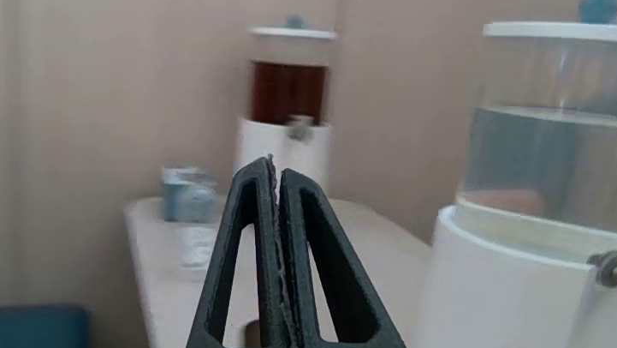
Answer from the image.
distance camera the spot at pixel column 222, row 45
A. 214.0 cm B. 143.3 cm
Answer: B. 143.3 cm
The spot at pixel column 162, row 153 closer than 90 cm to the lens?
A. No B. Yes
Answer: A. No
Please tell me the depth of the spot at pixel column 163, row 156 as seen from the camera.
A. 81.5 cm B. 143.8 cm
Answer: B. 143.8 cm
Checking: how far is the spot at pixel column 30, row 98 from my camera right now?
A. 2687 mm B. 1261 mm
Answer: B. 1261 mm
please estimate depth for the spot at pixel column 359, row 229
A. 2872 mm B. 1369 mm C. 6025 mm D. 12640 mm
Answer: B. 1369 mm
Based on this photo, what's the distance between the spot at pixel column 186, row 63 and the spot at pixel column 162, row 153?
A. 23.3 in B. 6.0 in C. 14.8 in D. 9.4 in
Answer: D. 9.4 in
